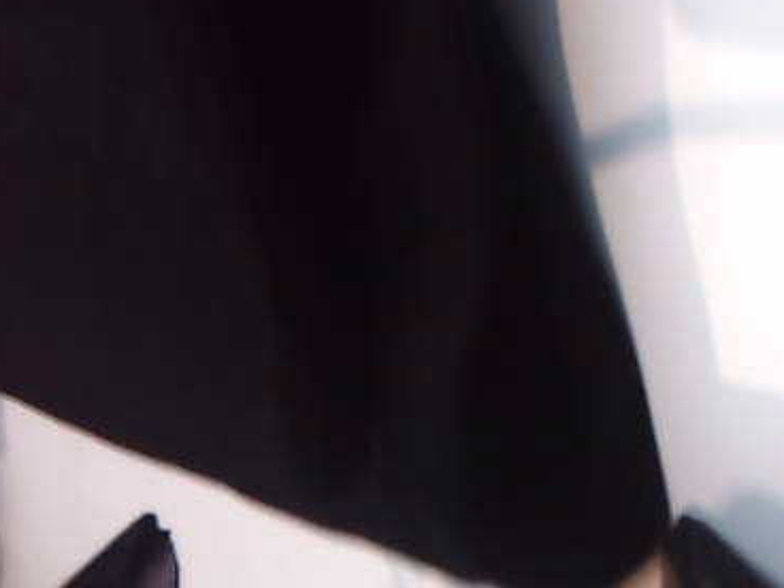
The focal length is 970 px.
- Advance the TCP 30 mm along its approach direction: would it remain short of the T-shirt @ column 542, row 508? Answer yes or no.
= no
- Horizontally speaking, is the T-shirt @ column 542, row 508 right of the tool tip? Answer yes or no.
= yes
